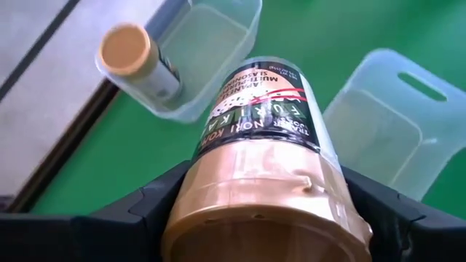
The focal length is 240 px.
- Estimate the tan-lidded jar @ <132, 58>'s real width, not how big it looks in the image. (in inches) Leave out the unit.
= 2.0
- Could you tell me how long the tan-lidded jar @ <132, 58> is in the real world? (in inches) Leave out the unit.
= 4.1
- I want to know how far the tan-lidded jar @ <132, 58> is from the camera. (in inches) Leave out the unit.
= 9.7
